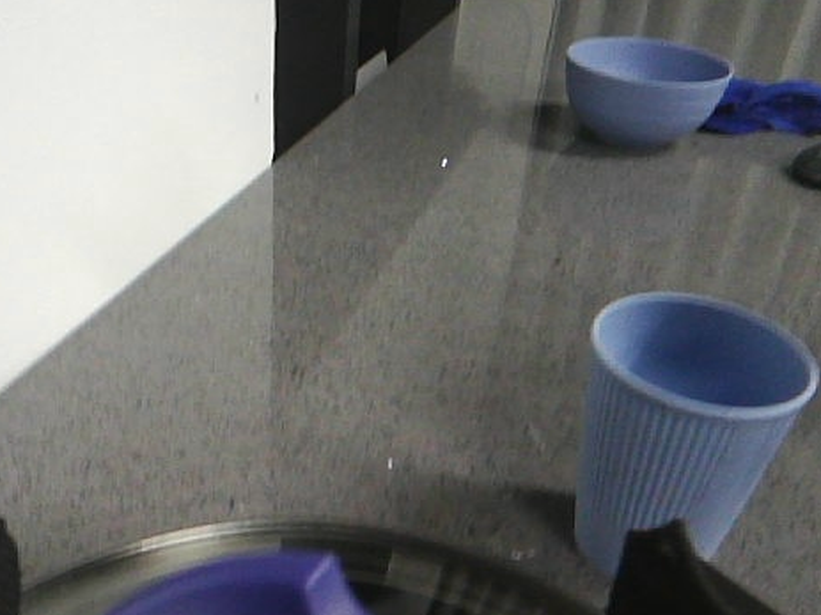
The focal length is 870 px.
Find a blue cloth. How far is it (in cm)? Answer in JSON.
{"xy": [804, 107], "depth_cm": 88.7}
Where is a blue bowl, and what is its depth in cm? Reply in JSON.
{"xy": [642, 93], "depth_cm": 77.1}
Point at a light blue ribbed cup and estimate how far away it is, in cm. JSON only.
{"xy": [701, 385], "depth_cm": 37.9}
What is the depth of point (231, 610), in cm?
12.3
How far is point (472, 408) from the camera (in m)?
0.481
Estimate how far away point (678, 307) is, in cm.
38.5
